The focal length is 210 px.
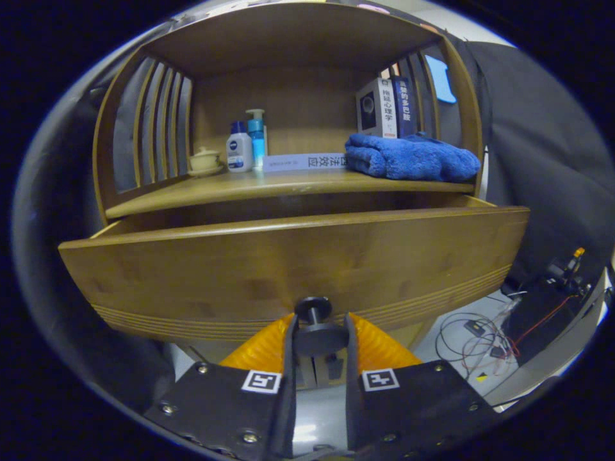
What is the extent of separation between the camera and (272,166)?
0.376 m

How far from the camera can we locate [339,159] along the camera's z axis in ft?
1.255

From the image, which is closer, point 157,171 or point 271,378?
point 271,378

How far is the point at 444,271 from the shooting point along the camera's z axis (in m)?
0.152

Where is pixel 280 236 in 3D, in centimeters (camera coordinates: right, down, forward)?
(-1.6, 0.4, 12.2)

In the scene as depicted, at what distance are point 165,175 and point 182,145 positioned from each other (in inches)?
5.13

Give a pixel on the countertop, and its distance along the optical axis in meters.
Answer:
(286, 186), 0.216 meters

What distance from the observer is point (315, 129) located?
49.7cm

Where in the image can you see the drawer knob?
(319, 328)

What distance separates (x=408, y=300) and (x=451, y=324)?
935 mm

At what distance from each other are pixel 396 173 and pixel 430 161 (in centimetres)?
5.0

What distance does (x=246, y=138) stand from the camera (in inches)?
16.02

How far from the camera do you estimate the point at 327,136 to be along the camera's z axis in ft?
1.667

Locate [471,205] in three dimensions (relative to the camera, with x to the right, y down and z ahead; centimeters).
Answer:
(22.2, -4.3, 22.1)

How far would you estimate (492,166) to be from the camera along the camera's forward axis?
26.60 inches

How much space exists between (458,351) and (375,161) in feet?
3.150

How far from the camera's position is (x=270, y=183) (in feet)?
0.753

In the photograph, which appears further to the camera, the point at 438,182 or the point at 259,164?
the point at 259,164

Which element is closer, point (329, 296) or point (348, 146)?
point (329, 296)
